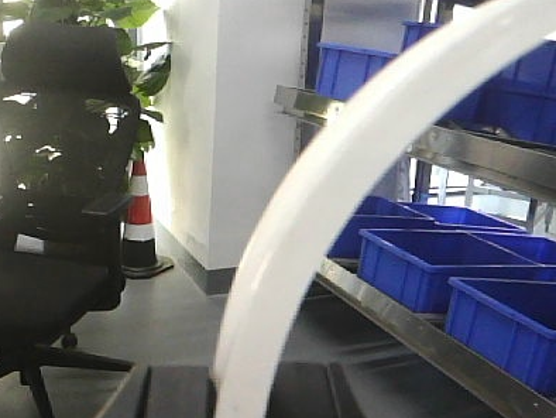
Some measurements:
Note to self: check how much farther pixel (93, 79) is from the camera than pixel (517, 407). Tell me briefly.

1.2 feet.

